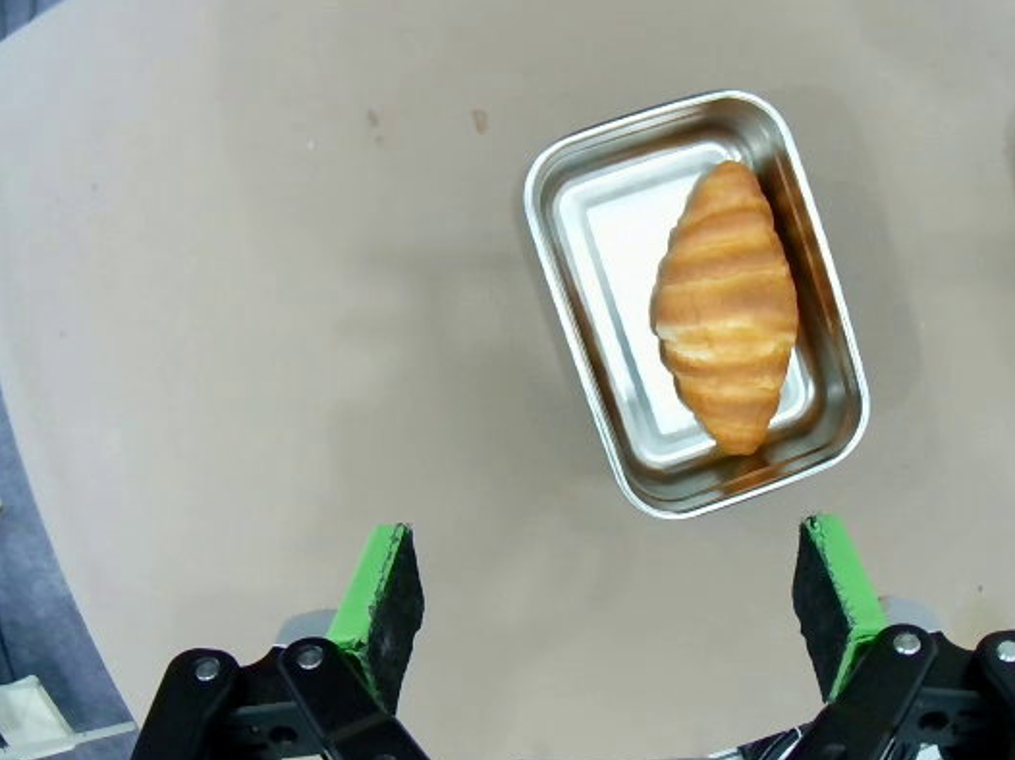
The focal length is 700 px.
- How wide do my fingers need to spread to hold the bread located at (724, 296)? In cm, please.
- 6.8 centimetres.
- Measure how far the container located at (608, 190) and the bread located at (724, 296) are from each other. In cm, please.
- 8.5 centimetres.
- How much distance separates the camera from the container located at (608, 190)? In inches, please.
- 14.0 inches.
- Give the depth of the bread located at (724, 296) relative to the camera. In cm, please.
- 32.2 centimetres.
